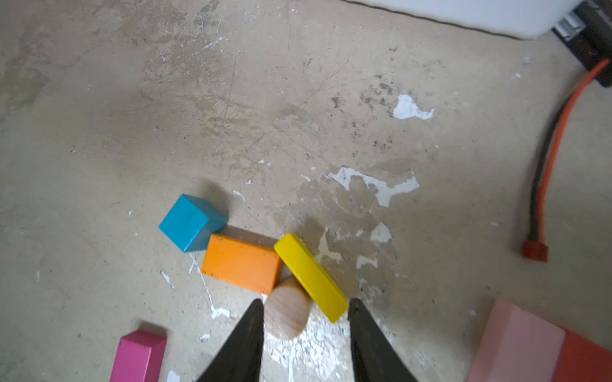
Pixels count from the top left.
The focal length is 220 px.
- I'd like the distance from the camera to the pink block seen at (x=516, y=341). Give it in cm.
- roughly 12.6 centimeters
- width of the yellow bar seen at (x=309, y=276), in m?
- roughly 0.017 meters
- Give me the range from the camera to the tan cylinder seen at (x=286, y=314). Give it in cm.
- roughly 13.6 centimeters
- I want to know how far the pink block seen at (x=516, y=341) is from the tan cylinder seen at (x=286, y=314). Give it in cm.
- roughly 13.6 centimeters
